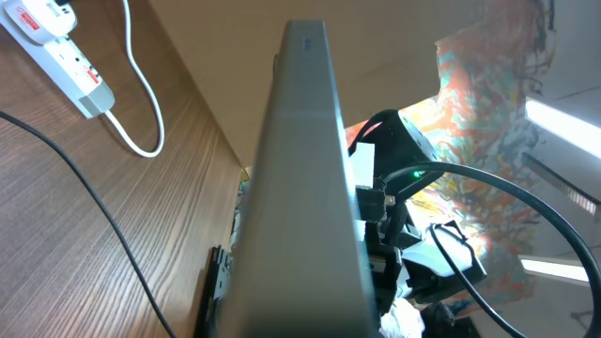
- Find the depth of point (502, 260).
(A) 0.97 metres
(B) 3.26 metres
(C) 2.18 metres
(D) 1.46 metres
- B
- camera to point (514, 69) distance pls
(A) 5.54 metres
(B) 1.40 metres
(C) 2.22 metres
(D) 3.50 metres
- C
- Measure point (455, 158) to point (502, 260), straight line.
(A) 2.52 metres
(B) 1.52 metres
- B
